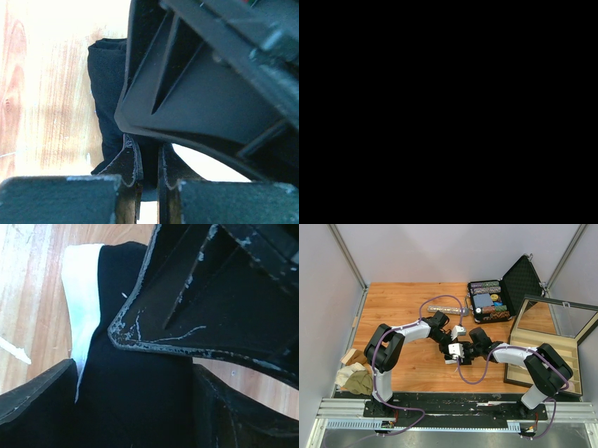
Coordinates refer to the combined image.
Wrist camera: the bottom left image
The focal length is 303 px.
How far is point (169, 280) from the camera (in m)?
0.12
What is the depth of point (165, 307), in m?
0.12
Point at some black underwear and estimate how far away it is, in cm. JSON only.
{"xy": [136, 404], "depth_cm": 13.2}
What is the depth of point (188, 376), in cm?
13.7
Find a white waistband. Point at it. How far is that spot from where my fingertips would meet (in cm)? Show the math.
Where the fingertips would meet: pixel (131, 369), depth ≈ 14.9 cm
White waistband: pixel (84, 306), depth ≈ 15.2 cm
Forward = object depth - fingertip depth = 15.2 - 14.9 = 0.3 cm
Right of the fingertips ≈ -2.4 cm
Down from the fingertips ≈ -3.1 cm
Total distance = √(forward² + right² + down²) = √(0.3² + (-2.4)² + (-3.1)²) = 3.9 cm
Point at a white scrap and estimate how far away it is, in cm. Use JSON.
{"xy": [8, 344], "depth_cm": 15.5}
